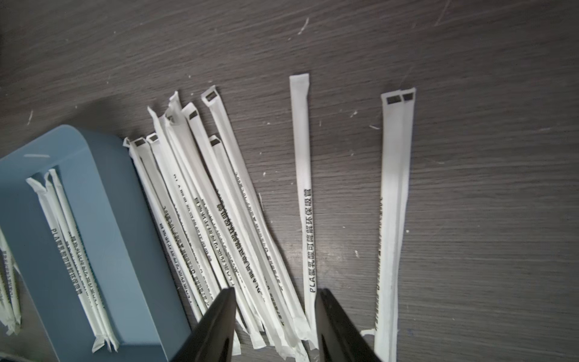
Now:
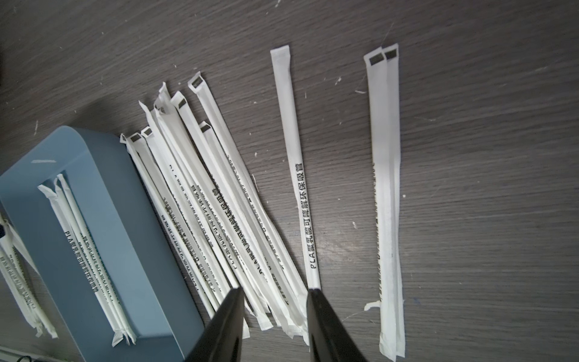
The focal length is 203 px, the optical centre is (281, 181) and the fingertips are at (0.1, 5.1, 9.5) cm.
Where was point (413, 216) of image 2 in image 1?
[415, 251]
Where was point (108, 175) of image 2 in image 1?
[109, 180]
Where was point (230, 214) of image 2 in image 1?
[232, 231]
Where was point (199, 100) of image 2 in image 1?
[211, 113]
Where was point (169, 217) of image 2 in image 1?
[168, 227]
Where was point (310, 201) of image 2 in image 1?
[315, 226]
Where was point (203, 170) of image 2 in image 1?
[209, 183]
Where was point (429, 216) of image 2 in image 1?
[430, 253]
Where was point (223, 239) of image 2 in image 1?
[223, 254]
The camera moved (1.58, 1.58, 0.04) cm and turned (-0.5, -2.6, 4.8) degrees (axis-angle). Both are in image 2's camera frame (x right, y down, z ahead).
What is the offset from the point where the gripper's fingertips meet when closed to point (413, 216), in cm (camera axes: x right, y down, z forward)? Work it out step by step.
Match in image 1: (415, 251)
Lens distortion: small, but non-square pixels can throw off triangulation
Depth by eye ≈ 15.6 cm
Right of the camera ≈ 10.2 cm
Down from the camera ≈ 2.5 cm
Offset = (right, down, depth) - fingertips = (10.2, 2.5, 15.6) - (0.1, 5.1, 9.5) = (10.1, -2.6, 6.1) cm
Between the fingers? no
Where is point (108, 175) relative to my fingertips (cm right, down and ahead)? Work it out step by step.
Match in image 1: (109, 180)
Lens distortion: small
Corrected for the turn = (109, 180) rotated by (0.5, 2.6, -4.8) degrees = (125, 192)
Disparity in x = 125 - 108 = 17 px
Pixels from centre = 125 - 281 = -156 px
Depth = (focal length * move right - pixels from centre * move ahead) / disparity = (203 * 1.58 - (-156) * 0.04) / 17 = (320.74 - (-6.24)) / 17 = 326.98 / 17 = 19.2 cm
Right of the camera = (x - centre x) * depth / focal length = (108 - 281) * 19.2 / 203 = -16.4 cm
Down from the camera = (y - centre y) * depth / focal length = (175 - 181) * 19.2 / 203 = -0.6 cm
Offset = (right, down, depth) - fingertips = (-16.4, -0.6, 19.2) - (0.1, 5.1, 9.5) = (-16.5, -5.7, 9.7) cm
Between the fingers? no
